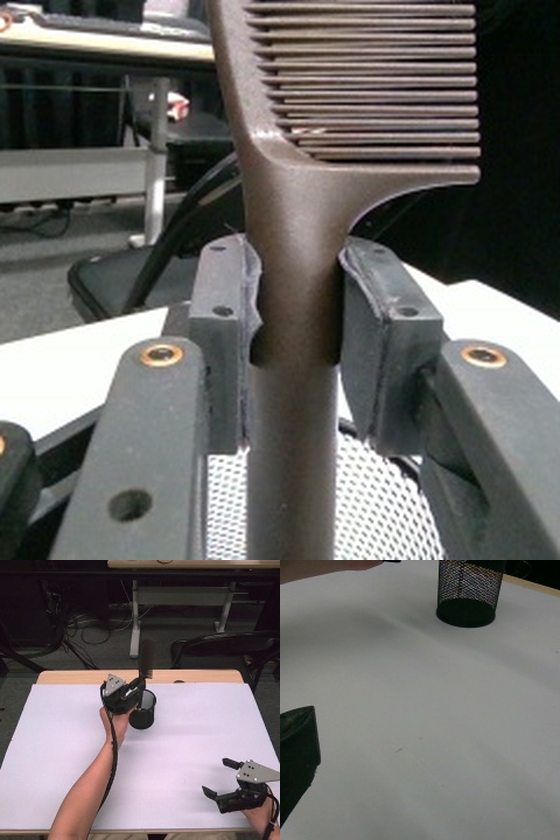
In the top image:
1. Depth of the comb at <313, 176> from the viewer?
It's about 9.9 cm away.
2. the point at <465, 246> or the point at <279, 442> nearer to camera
The nearer one is the point at <279, 442>.
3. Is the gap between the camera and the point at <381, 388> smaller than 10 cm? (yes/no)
yes
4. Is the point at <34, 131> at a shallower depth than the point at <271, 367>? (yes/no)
no
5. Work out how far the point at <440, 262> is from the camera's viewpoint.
Roughly 130.6 cm.
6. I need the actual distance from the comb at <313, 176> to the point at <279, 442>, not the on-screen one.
Straight line: 5.5 cm.
